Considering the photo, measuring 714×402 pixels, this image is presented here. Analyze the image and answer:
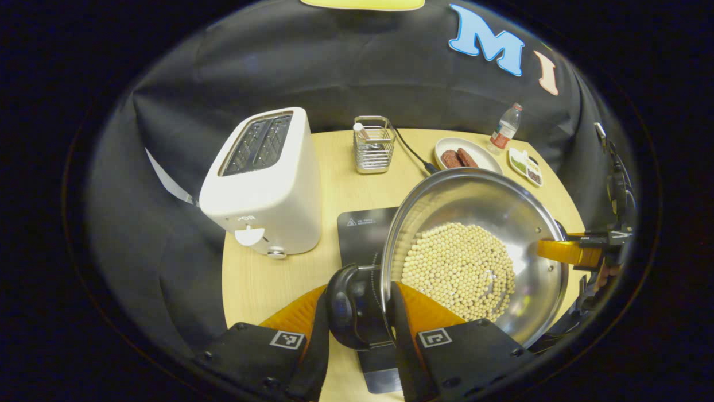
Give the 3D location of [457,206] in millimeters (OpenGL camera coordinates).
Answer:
(130, -7, -218)

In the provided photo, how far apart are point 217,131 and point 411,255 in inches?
22.11

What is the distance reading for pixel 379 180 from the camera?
1.314ft

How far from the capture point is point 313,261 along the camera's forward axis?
0.293 metres

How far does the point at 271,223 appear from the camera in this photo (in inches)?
7.35

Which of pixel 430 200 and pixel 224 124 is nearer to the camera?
pixel 430 200

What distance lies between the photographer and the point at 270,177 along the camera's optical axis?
0.575 feet

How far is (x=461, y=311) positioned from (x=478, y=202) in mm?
160

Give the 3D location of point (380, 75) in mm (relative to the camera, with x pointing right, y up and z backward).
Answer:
(54, 338, -347)

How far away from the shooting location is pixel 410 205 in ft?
0.523

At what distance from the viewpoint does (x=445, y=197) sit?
0.672 feet

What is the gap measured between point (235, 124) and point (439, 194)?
19.98 inches

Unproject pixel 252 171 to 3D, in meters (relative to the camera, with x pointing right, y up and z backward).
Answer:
(-0.114, 0.037, -0.180)

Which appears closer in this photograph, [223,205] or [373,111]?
[223,205]

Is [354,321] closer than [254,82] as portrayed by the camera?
Yes

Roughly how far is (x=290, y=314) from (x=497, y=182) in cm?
26.4

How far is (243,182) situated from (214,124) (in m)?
0.386

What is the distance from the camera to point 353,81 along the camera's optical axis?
35.7cm

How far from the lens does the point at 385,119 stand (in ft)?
1.239

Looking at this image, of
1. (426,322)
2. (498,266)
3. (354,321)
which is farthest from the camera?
(498,266)

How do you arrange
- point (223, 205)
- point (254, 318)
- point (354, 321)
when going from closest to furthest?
1. point (354, 321)
2. point (223, 205)
3. point (254, 318)

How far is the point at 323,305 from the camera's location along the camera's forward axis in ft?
0.343

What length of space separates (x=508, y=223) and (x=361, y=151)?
313 millimetres
